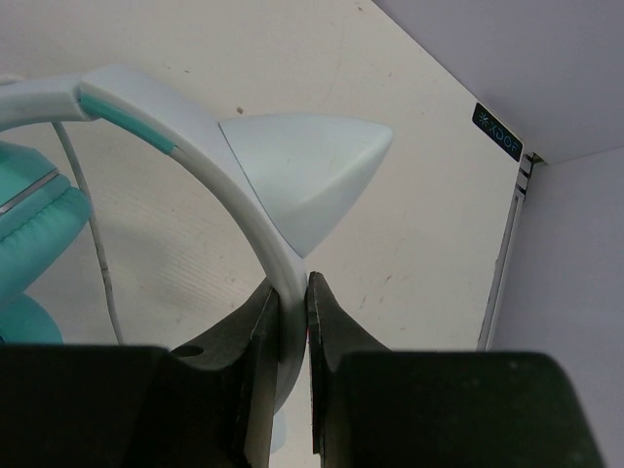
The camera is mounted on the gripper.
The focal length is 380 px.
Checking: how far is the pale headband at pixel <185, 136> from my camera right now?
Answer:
9.6 centimeters
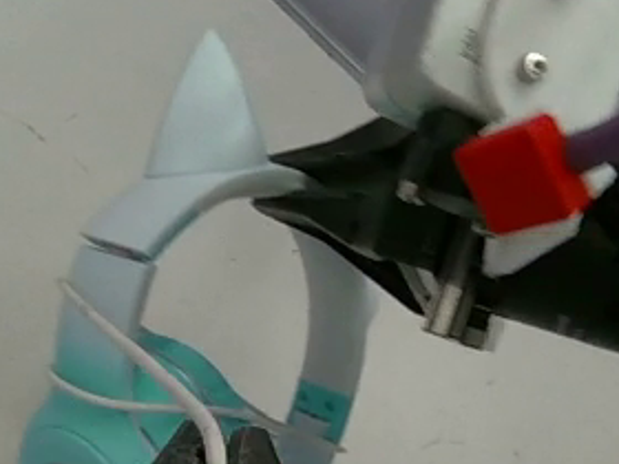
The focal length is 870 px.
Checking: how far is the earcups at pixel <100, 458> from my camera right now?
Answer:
25.1 centimeters
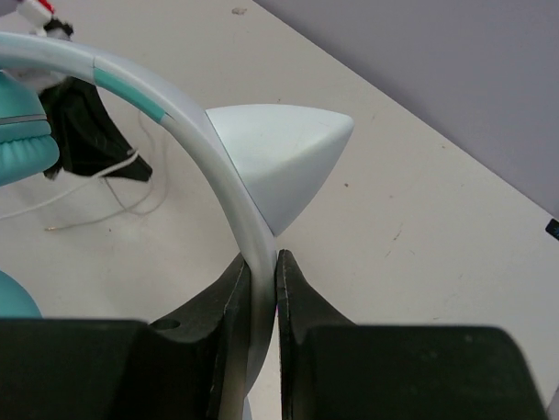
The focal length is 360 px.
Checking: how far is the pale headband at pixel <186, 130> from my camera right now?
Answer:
10.8 centimeters
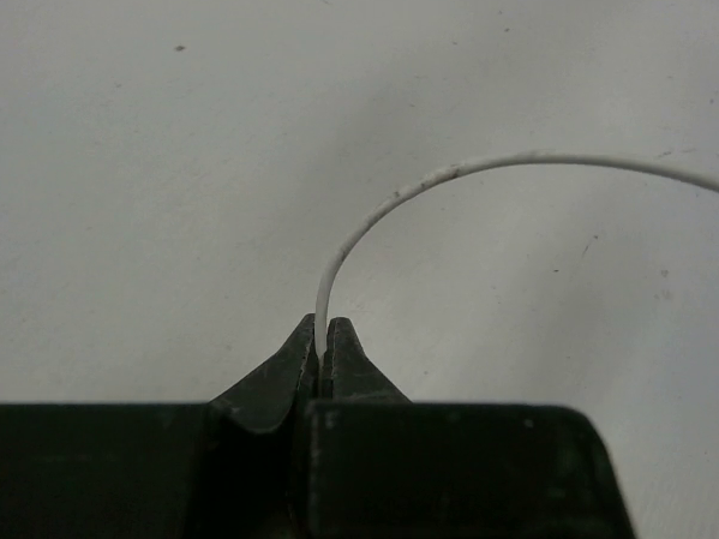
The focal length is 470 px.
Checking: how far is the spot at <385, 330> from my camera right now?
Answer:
27.3 centimeters
